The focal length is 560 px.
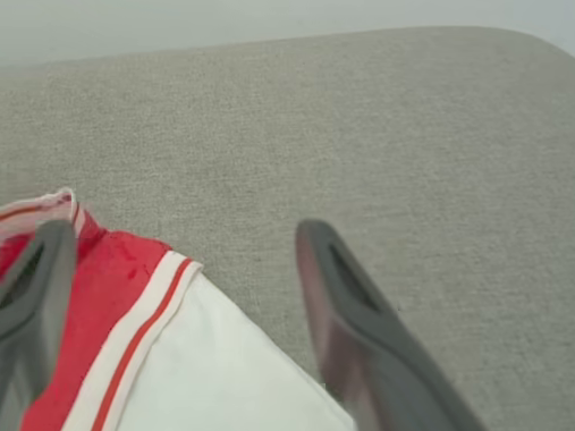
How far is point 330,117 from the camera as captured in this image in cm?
35.8

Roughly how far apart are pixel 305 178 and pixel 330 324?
22.2 centimetres

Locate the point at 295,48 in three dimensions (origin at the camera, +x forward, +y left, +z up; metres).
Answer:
(0.447, -0.005, 0.134)

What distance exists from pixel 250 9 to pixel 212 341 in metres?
0.485

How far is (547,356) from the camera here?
240 mm

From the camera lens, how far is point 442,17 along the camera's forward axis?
669mm

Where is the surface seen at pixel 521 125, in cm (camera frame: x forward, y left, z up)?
(36.7, -13.9, 5.6)

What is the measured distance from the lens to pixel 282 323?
0.237 m

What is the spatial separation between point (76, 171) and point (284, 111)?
0.450 feet

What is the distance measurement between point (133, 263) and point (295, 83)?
0.208m

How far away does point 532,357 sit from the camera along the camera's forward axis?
239 mm

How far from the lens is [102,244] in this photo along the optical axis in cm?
24.5

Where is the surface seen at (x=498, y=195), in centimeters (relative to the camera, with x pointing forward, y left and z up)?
(31.2, -10.7, 1.1)

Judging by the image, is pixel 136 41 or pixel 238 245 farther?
pixel 136 41

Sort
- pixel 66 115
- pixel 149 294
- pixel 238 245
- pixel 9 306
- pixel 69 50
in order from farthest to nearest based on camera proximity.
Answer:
1. pixel 69 50
2. pixel 66 115
3. pixel 238 245
4. pixel 149 294
5. pixel 9 306

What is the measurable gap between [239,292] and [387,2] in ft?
1.640

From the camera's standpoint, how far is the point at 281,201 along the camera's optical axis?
11.49 inches

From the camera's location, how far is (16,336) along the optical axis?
7.6 cm

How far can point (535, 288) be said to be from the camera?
266 millimetres

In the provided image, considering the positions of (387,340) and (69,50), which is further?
(69,50)

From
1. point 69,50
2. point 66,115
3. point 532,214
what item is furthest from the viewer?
point 69,50

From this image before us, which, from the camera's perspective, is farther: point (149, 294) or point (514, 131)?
point (514, 131)

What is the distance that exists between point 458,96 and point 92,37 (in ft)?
1.341
